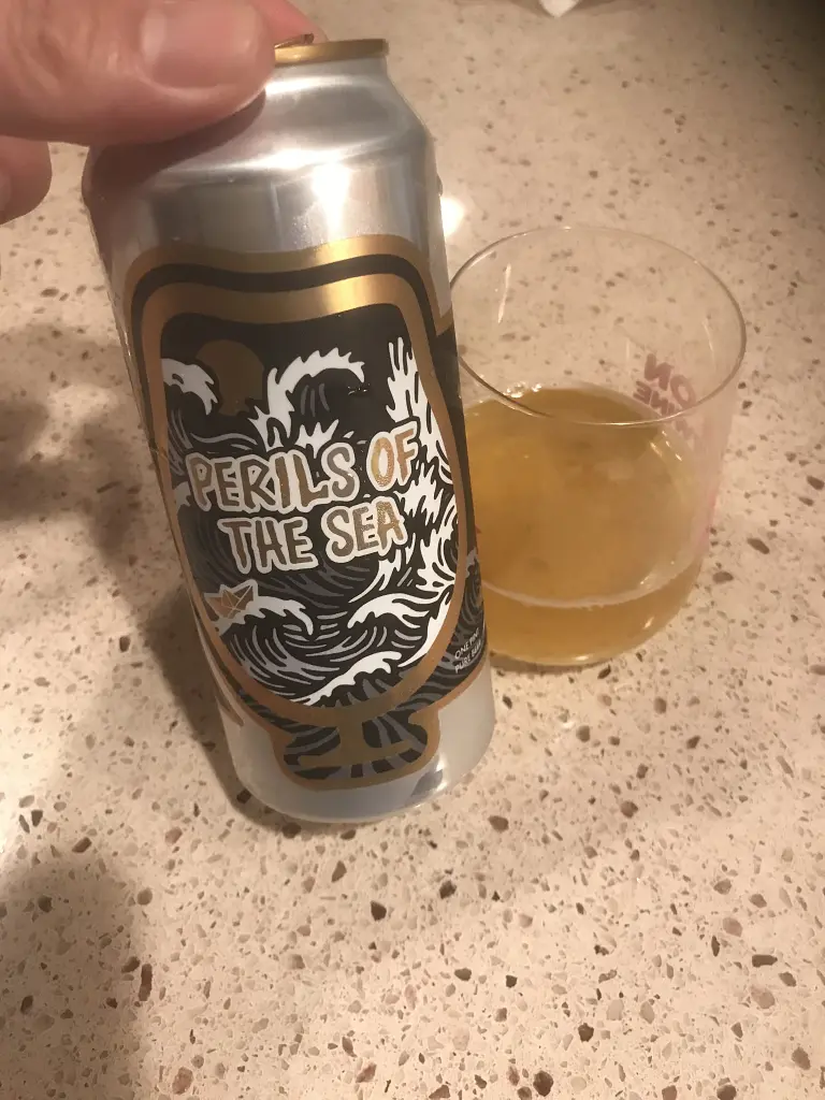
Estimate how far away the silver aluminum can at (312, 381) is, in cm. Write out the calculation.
Edges: (277, 49), (465, 777)
Physical span: about 16.5 cm
Span in pixels = sqrt((465 - 277)^2 + (777 - 49)^2) = 752 px
Focal length: about 890 px
Depth = focal length * physical span / span in pixels = 890 * 16.5 / 752 = 19.5 cm
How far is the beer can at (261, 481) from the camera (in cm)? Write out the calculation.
Edges: (275, 58), (462, 777)
Physical span: about 16.3 cm
Span in pixels = sqrt((462 - 275)^2 + (777 - 58)^2) = 743 px
Depth = focal length * physical span / span in pixels = 890 * 16.3 / 743 = 19.5 cm
